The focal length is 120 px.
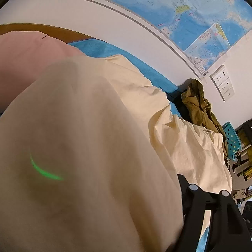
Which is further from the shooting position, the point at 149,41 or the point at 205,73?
the point at 205,73

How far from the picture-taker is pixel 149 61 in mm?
327

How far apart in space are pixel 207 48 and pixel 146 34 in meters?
0.228

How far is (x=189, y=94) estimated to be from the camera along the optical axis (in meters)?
0.374

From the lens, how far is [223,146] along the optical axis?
1.325 ft

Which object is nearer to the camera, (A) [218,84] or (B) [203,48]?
(B) [203,48]

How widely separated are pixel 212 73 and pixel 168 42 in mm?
251

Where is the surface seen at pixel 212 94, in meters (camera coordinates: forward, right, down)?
(0.462, 0.421, -0.158)

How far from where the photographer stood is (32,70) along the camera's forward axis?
99 mm

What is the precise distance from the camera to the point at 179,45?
28.1 cm

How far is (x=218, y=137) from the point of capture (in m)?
0.319

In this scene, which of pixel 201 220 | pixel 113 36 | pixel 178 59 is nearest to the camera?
pixel 201 220

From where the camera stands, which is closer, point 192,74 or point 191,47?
point 191,47

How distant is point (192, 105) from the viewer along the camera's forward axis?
0.348m

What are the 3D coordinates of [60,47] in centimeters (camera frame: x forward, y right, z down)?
(15.4, -11.5, -14.1)

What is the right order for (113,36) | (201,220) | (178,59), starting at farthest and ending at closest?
(178,59)
(113,36)
(201,220)

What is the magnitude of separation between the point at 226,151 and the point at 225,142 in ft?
0.171

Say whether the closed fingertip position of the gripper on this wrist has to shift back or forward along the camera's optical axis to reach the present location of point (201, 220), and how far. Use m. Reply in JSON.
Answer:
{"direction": "back", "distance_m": 0.086}

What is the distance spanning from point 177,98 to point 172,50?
0.599ft

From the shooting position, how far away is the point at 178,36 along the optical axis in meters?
0.255

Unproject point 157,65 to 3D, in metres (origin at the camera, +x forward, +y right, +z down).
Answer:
(0.339, 0.099, -0.197)

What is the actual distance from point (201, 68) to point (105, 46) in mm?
349

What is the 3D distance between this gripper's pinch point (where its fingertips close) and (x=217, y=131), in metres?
0.434

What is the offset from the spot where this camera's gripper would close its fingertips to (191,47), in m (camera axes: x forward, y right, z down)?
(0.153, 0.208, -0.299)

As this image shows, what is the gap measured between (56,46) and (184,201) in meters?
0.262

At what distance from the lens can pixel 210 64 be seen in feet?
1.077
